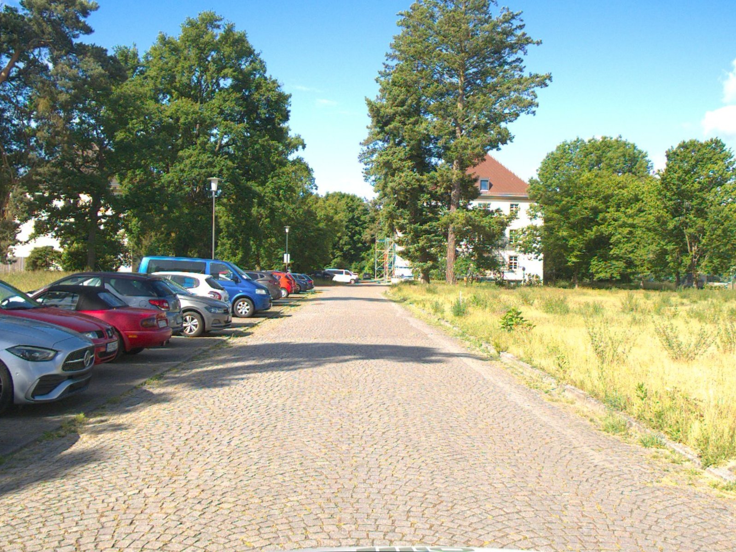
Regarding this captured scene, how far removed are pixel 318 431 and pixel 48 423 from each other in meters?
2.85

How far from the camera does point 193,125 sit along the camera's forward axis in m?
70.9

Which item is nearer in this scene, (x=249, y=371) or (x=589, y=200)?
(x=249, y=371)

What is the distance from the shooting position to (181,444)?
21.6 feet

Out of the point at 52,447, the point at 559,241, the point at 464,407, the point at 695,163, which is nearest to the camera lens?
the point at 52,447

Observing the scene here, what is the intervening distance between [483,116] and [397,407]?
5861cm

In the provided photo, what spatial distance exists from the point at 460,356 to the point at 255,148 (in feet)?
210

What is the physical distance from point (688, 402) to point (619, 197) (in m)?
64.2

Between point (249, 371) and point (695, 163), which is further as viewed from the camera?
point (695, 163)

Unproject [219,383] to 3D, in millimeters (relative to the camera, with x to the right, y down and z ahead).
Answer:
(-2025, 1407, 10184)

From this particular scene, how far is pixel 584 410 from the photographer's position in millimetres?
8875

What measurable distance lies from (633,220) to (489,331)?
173 ft

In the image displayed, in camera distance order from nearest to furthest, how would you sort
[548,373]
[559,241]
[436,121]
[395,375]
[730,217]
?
[395,375], [548,373], [730,217], [436,121], [559,241]

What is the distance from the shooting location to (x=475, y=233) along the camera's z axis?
6347 centimetres

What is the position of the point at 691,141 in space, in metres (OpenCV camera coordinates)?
(24.46, -9.66, 55.92)

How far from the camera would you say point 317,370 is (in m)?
11.4

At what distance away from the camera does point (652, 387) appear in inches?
322

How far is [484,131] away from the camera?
6519 cm

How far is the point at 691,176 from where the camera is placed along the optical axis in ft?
180

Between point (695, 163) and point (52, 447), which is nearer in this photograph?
point (52, 447)

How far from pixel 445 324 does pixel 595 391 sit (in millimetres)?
14055

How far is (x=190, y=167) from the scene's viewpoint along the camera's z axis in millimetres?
71785

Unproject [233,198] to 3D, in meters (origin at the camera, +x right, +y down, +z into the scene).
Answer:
(-13.91, -7.64, 77.18)
